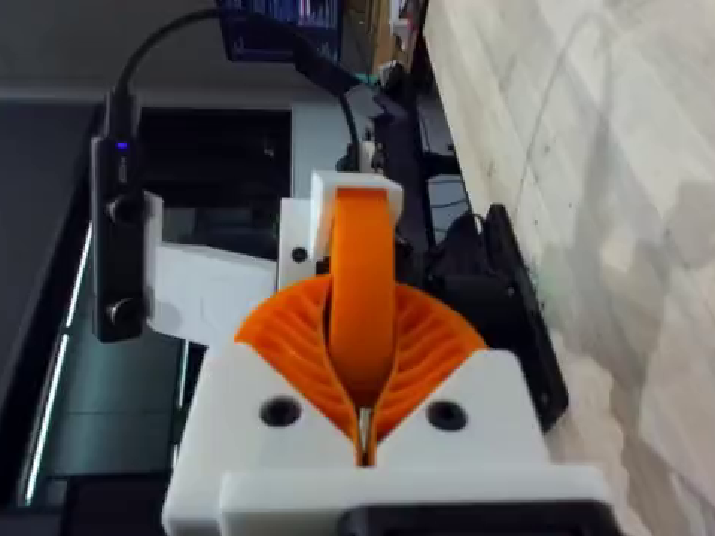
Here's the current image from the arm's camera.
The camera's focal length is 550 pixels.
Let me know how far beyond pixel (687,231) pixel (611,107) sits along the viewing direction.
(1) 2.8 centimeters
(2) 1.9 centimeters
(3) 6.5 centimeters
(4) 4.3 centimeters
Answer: (3) 6.5 centimeters
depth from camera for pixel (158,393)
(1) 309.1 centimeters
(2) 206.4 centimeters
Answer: (1) 309.1 centimeters
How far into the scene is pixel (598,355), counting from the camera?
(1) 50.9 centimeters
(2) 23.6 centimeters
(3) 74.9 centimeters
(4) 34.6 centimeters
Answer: (4) 34.6 centimeters
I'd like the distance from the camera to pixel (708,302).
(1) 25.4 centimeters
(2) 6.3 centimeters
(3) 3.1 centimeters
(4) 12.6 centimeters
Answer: (1) 25.4 centimeters
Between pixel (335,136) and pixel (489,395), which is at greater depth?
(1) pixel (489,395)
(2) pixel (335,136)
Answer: (2) pixel (335,136)
